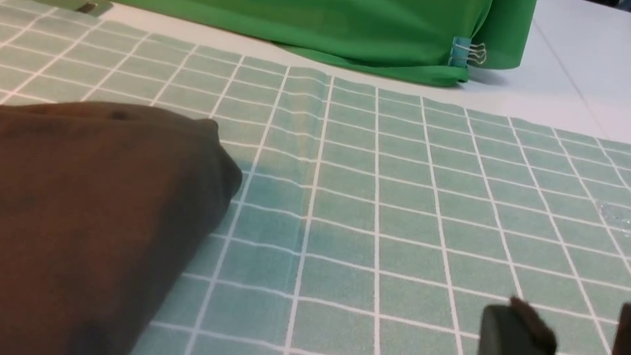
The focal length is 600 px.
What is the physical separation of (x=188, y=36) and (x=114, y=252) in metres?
0.394

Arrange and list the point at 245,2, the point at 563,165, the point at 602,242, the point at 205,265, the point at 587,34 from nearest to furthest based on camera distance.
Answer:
the point at 205,265, the point at 602,242, the point at 563,165, the point at 245,2, the point at 587,34

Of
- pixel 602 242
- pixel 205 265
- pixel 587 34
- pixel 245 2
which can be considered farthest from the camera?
pixel 587 34

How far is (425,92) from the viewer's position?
64.7 cm

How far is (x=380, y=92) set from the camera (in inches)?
24.50

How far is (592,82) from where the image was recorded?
795mm

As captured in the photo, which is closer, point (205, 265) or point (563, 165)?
point (205, 265)

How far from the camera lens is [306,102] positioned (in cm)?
56.4

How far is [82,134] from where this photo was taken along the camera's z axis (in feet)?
1.171

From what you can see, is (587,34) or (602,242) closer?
(602,242)

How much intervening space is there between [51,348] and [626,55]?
95.4 cm

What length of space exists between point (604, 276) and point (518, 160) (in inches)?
6.18

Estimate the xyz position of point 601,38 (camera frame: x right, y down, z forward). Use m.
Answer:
(0.482, -0.235, 1.005)

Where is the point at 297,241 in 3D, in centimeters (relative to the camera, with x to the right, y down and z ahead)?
(-1.2, 4.1, 39.1)

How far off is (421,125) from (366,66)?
0.423 ft

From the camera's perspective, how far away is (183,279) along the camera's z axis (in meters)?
0.342

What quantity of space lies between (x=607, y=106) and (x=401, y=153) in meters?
0.360

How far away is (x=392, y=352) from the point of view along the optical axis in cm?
32.5

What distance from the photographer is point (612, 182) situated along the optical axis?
55.5 cm

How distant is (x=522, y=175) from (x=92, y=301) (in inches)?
15.14

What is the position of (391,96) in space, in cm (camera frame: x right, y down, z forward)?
(7.9, -8.4, 62.1)

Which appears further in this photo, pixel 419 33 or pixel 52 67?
pixel 419 33

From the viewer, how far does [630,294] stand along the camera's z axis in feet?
1.351
